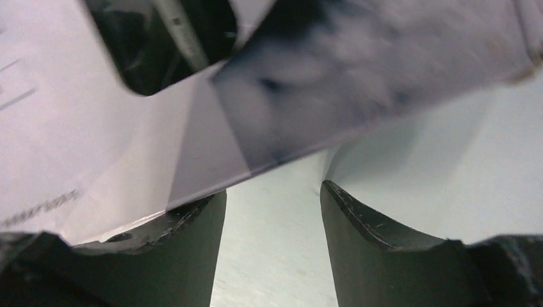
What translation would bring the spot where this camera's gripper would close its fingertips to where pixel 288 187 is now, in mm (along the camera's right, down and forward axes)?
(9, 1, 7)

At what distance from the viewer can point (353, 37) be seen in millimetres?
88

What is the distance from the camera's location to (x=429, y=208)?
0.151 m

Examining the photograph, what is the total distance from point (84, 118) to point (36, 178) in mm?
30

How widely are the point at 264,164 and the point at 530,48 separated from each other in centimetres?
8.8

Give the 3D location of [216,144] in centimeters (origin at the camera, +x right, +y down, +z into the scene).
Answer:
(-2.0, -0.3, 9.5)

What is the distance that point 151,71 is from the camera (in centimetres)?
9.8

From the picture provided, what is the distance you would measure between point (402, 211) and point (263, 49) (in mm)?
117

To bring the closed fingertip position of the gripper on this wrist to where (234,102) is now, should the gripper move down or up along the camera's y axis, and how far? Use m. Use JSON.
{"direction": "up", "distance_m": 0.035}

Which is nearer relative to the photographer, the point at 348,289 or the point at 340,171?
the point at 348,289

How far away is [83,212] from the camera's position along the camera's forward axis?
0.101m

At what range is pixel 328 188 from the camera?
12.9 centimetres

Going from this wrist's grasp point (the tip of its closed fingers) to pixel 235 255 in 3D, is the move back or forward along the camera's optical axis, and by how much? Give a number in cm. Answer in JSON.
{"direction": "forward", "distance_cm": 1.9}

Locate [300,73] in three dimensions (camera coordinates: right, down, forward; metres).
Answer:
(0.009, -0.027, 0.091)

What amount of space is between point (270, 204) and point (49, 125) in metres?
0.108

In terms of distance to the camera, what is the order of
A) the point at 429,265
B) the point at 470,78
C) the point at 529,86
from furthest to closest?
1. the point at 529,86
2. the point at 470,78
3. the point at 429,265

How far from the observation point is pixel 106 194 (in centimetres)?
10.0

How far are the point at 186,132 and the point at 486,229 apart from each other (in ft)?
0.539

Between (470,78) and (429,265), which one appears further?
(470,78)

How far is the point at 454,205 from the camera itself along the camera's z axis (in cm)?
14.9

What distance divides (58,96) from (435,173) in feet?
0.575

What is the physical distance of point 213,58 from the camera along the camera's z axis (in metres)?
0.095

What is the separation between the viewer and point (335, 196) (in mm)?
116

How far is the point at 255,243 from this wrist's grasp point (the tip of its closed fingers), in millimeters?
41

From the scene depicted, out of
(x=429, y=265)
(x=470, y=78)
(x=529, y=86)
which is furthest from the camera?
(x=529, y=86)

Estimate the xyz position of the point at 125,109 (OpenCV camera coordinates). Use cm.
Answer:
(-5.4, -1.6, 9.9)
